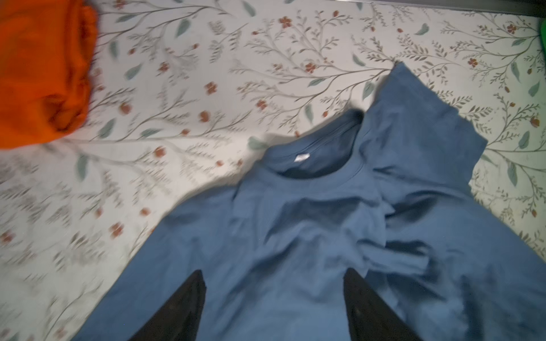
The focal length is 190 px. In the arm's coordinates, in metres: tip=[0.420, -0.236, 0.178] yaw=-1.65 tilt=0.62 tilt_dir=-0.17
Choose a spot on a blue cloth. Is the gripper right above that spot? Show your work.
Blue cloth: at (374, 207)
Going straight down, the gripper lands at: (263, 231)
Offset right in the picture ≈ 0.146 m
Offset up in the picture ≈ 0.029 m
Picture right, in the arm's axes = (cos(yaw), sin(yaw)) = (cos(-1.65), sin(-1.65)) = (-0.079, -0.997)
Picture up, in the arm's axes = (-sin(yaw), cos(yaw)) = (0.997, -0.079)
Move = offset right × picture right + offset up × picture up = 0.146 × (-0.079, -0.997) + 0.029 × (0.997, -0.079) = (0.017, -0.148) m
New position = tip + move = (0.420, -0.236) + (0.017, -0.148) = (0.437, -0.384) m
Length of the move = √(0.017² + (-0.148)²) = 0.149 m
Lined up (within 0.02 m)? 0.149 ≥ 0.02, so no
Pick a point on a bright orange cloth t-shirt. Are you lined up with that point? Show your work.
Bright orange cloth t-shirt: at (48, 30)
Going straight down, the gripper lands at: (263, 231)
Offset right in the picture ≈ -0.258 m
Offset up in the picture ≈ 0.227 m
Picture right, in the arm's axes = (cos(yaw), sin(yaw)) = (cos(-1.65), sin(-1.65)) = (-0.079, -0.997)
Picture up, in the arm's axes = (-sin(yaw), cos(yaw)) = (0.997, -0.079)
Move = offset right × picture right + offset up × picture up = -0.258 × (-0.079, -0.997) + 0.227 × (0.997, -0.079) = (0.247, 0.239) m
New position = tip + move = (0.420, -0.236) + (0.247, 0.239) = (0.667, 0.003) m
Length of the move = √(0.247² + 0.239²) = 0.344 m
Lined up (within 0.02 m)? 0.344 ≥ 0.02, so no
